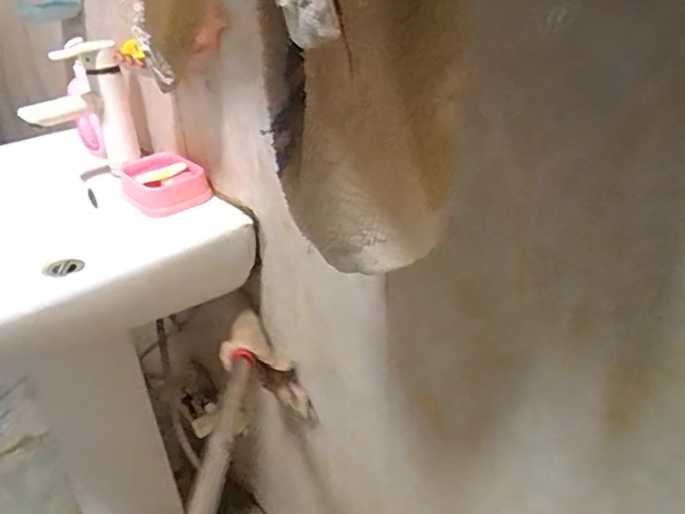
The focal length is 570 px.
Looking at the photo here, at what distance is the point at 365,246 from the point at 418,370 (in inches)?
11.99

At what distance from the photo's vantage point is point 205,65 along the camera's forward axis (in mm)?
712

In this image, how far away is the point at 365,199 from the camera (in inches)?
12.76

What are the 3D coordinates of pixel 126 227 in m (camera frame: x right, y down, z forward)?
(-0.354, -0.048, 0.931)

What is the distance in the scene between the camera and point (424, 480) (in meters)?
0.697

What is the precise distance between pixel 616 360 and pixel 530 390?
9.6cm

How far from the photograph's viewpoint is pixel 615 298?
383 mm

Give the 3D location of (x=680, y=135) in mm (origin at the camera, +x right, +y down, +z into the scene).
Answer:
(193, -69, 325)

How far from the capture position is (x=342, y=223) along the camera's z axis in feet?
1.092

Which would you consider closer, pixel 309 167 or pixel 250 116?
pixel 309 167

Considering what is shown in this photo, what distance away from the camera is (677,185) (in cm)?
32.9

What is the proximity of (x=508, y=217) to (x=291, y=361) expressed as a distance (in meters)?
0.474

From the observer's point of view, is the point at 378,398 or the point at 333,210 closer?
the point at 333,210

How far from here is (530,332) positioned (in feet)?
1.486

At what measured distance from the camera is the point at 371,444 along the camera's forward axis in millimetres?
759

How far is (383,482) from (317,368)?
179 mm

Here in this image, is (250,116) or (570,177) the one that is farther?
(250,116)

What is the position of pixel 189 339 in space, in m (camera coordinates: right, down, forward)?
(-0.303, 0.164, 1.128)

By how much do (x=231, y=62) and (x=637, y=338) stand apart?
1.727 ft

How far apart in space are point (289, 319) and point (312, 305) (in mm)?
68

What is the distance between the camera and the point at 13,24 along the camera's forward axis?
1321mm

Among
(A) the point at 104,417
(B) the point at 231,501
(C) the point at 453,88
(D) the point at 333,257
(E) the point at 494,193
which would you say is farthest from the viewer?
(B) the point at 231,501

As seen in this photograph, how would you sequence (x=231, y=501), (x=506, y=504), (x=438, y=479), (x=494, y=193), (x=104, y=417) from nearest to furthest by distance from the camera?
(x=494, y=193), (x=506, y=504), (x=438, y=479), (x=104, y=417), (x=231, y=501)
